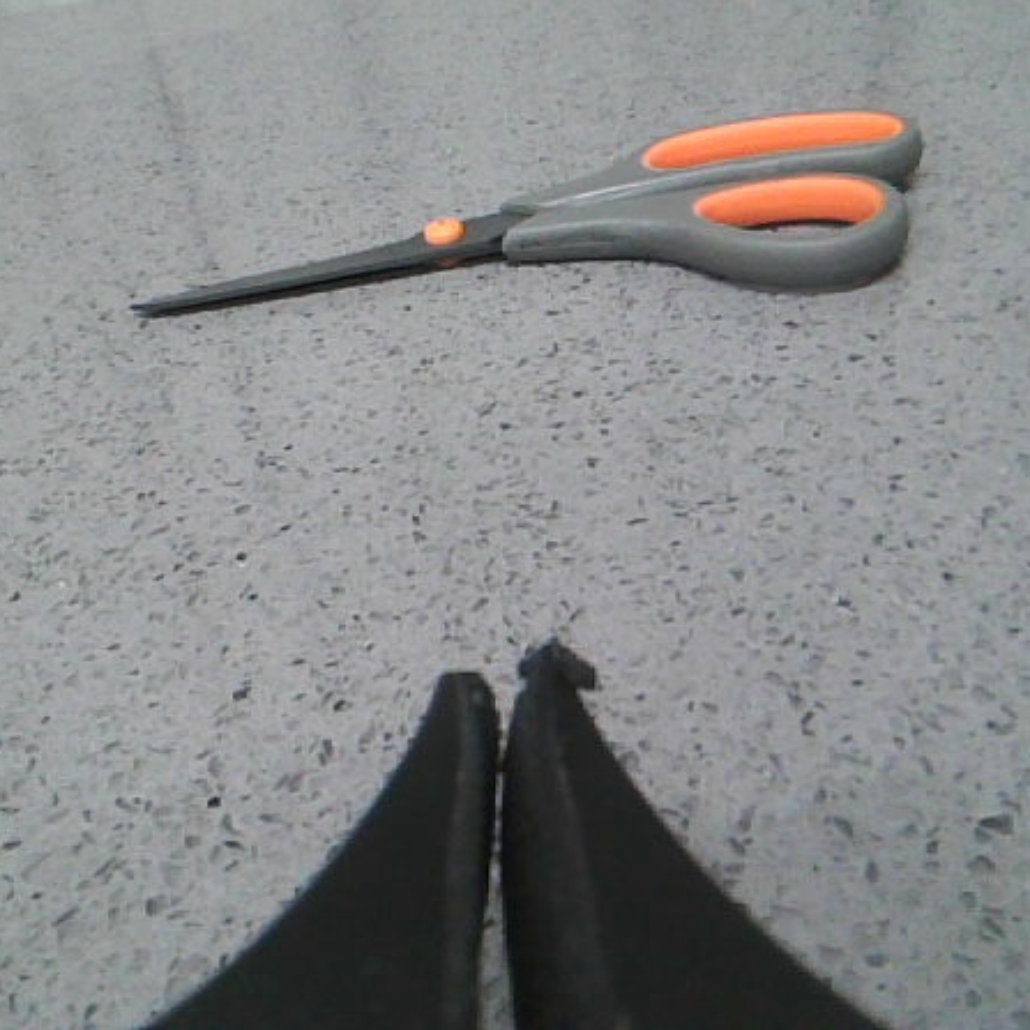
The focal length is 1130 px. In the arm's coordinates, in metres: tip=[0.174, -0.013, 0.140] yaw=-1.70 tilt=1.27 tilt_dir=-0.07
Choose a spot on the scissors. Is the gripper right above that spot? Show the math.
Scissors: at (641, 194)
Where the gripper would land: (546, 948)
Gap right in the image ≈ 0.031 m
Gap up in the image ≈ 0.195 m
Image right, in the arm's axes = (cos(yaw), sin(yaw)) = (cos(-1.70), sin(-1.70)) = (-0.129, -0.992)
Image up, in the arm's axes = (-sin(yaw), cos(yaw)) = (0.992, -0.129)
Move = gap right × image right + gap up × image up = 0.031 × (-0.129, -0.992) + 0.195 × (0.992, -0.129) = (0.189, -0.056) m
Goal = tip + move = (0.174, -0.013) + (0.189, -0.056) = (0.363, -0.069) m
Distance to move = √(0.189² + (-0.056)²) = 0.197 m
Lined up (within 0.02 m)? 0.197 ≥ 0.02, so no
